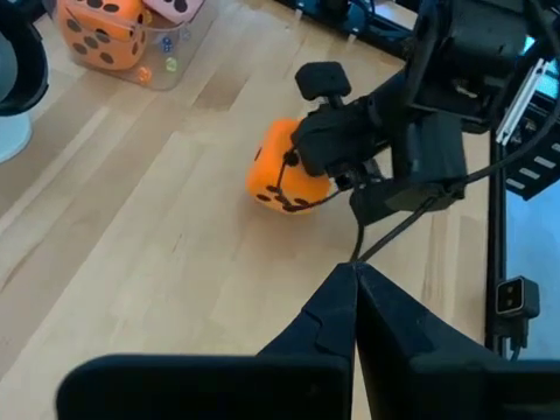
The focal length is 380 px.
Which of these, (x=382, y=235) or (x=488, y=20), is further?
(x=382, y=235)

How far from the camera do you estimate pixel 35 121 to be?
45.5 centimetres

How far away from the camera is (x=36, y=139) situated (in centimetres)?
44.5

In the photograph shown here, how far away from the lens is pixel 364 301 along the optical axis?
0.08 metres

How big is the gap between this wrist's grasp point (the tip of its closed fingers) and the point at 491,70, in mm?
231

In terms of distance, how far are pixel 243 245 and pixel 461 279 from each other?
29.6cm

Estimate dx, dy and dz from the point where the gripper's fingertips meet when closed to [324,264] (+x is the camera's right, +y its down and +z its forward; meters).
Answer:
(0.035, 0.045, 0.346)

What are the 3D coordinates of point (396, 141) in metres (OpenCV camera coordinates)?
(0.095, -0.056, 0.301)

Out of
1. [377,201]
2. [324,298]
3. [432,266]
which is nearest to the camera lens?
[324,298]

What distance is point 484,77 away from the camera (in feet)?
0.86

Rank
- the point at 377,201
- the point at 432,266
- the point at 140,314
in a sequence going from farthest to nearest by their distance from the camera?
1. the point at 432,266
2. the point at 140,314
3. the point at 377,201

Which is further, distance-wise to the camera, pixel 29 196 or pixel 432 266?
pixel 432 266

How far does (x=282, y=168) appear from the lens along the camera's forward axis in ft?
1.31

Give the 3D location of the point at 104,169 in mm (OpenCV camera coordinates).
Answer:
(-198, -46, 447)

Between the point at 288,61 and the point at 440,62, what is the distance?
0.39 meters

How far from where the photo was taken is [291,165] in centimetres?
39.9

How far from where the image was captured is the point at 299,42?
646 millimetres

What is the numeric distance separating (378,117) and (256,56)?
0.34m

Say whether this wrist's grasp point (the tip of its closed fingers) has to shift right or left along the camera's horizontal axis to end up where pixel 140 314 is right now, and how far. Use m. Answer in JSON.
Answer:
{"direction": "left", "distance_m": 0.155}

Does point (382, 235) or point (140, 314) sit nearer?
point (140, 314)

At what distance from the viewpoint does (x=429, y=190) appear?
284 millimetres

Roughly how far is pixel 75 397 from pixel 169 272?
38.2 centimetres

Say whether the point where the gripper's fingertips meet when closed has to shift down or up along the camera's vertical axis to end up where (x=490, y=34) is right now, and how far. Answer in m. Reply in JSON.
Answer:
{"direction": "up", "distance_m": 0.140}

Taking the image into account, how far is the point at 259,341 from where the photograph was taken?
0.39 metres

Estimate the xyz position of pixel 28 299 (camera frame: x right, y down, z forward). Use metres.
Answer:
(-0.231, 0.082, 0.366)

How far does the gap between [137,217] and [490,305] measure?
45.6 cm

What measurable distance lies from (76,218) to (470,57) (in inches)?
15.62
